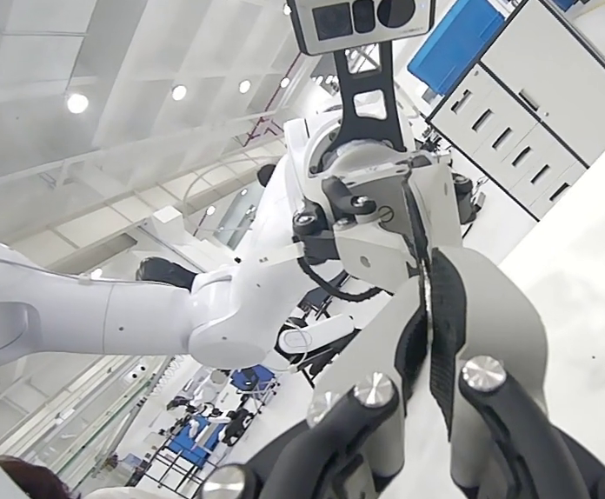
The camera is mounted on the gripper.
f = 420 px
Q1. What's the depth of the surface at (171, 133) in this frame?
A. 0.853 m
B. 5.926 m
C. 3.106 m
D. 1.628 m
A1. B

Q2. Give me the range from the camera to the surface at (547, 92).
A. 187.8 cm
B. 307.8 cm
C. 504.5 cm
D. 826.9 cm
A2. A

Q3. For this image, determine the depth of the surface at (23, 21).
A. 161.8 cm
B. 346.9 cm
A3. B

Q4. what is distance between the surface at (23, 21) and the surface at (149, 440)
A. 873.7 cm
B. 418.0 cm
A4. B

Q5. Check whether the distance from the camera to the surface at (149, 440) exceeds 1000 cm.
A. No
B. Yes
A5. A

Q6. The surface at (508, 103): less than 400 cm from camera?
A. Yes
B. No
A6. A

